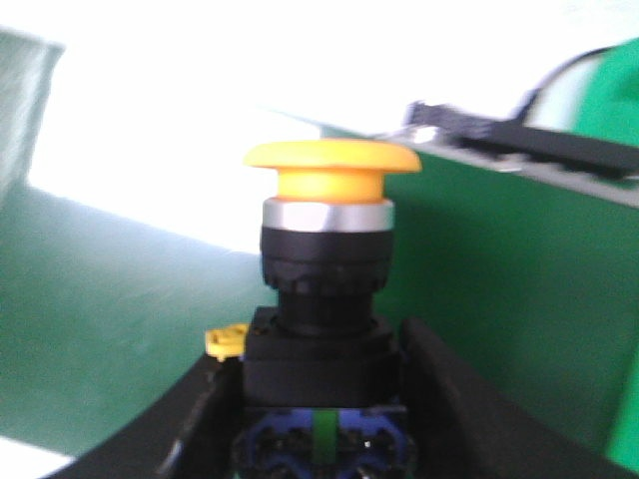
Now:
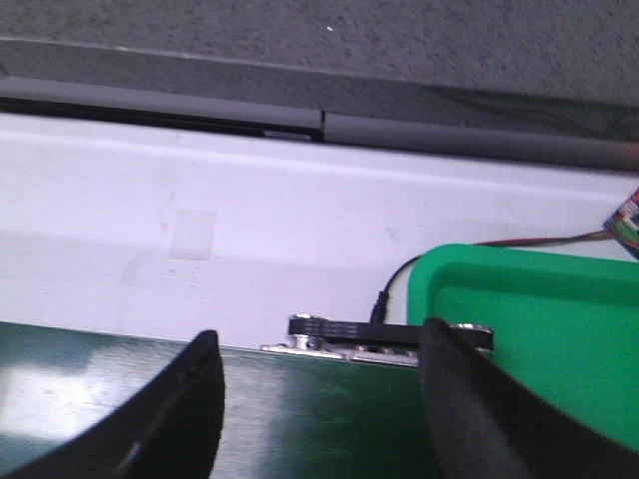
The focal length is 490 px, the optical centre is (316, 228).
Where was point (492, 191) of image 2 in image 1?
out of view
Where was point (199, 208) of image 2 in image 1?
out of view
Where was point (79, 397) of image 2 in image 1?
[137, 164]
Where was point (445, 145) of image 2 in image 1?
out of view
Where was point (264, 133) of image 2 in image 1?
out of view
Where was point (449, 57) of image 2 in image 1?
out of view
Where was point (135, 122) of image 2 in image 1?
out of view
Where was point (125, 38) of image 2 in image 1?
out of view
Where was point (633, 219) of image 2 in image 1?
out of view
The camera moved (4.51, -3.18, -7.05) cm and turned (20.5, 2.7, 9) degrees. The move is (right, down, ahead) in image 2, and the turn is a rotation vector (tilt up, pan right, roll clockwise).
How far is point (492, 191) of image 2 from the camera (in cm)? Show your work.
Match in image 1: out of view, so can't triangulate
Estimated depth ≈ 38.5 cm
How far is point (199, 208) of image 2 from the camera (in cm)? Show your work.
Match in image 1: out of view, so can't triangulate
Estimated depth ≈ 37.2 cm
